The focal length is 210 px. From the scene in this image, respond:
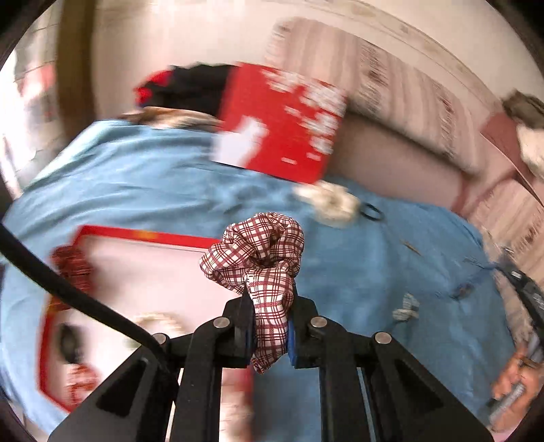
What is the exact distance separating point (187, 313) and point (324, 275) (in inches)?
7.74

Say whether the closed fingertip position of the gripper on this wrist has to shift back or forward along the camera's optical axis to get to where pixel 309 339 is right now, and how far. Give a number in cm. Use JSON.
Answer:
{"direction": "back", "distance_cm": 6.1}

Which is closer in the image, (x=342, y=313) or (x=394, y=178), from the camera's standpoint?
(x=342, y=313)

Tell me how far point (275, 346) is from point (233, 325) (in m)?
0.023

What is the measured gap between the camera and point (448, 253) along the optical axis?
398mm

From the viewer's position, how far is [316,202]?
362mm

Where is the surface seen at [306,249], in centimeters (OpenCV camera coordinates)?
(5.5, 3.6, 32.3)

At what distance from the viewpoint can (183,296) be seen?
22.9cm

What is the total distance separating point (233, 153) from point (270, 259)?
355mm

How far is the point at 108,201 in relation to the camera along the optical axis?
0.297 m

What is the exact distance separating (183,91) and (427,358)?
885 mm

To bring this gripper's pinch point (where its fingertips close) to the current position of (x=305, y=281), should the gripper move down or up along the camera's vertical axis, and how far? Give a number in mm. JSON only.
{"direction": "down", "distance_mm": 41}

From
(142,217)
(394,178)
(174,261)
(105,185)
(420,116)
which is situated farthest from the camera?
(394,178)

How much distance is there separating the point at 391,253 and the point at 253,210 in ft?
0.910

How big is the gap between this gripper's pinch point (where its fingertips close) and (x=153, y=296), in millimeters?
175

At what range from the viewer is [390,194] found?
0.540 meters

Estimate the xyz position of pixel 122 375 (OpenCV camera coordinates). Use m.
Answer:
(-0.047, 0.047, 0.040)

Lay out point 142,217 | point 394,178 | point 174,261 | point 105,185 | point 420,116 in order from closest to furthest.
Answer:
point 174,261
point 142,217
point 105,185
point 420,116
point 394,178

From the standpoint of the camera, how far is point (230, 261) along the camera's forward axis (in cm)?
11.2

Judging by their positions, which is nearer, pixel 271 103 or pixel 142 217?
pixel 142 217

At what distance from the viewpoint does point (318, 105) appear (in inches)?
14.31

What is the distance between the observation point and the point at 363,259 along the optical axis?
0.334 metres

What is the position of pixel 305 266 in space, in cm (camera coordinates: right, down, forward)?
(5.0, 5.7, 30.0)

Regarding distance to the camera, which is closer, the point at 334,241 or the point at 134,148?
the point at 334,241

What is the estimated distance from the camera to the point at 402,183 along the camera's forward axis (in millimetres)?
515

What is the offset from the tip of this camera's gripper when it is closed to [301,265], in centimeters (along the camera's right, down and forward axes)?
(4.3, 2.1, 16.7)

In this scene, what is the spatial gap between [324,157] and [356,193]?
0.458ft
